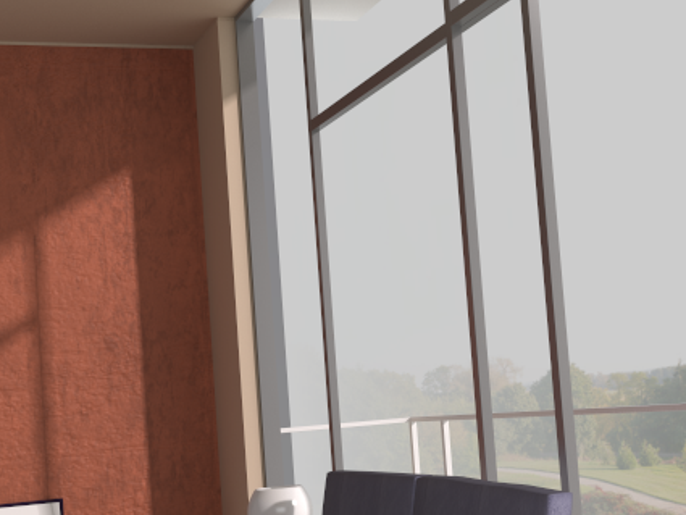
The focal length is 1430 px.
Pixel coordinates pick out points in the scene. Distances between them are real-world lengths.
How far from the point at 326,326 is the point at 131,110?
6.88 feet

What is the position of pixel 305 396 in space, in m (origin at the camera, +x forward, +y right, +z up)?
(25.28, -0.64, -2.44)

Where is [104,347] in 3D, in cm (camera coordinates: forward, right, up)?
(749, -122, -47)

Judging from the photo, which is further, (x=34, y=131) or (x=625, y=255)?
(x=625, y=255)

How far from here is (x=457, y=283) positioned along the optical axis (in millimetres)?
24401

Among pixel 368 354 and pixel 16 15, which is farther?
pixel 368 354

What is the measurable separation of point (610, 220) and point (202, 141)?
16.6 metres

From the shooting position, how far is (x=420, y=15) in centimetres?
2500

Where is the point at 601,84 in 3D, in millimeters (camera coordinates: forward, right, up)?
(23718, 4320, 2894)

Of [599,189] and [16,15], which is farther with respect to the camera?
[599,189]

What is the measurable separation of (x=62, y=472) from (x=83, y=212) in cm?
133

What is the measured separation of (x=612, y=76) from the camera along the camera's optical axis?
2365cm

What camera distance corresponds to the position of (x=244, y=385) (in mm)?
7097

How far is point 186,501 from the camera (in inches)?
296

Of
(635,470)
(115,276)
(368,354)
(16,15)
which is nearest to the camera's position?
(16,15)

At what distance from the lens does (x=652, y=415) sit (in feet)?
75.5

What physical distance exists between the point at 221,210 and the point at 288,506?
2.71m

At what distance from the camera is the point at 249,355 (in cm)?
712

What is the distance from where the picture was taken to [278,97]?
25.9 meters

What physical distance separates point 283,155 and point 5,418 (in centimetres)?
1867

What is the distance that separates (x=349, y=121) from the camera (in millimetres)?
25341

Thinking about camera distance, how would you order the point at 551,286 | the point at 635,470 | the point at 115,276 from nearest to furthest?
the point at 551,286 < the point at 115,276 < the point at 635,470

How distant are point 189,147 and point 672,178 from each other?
54.6ft
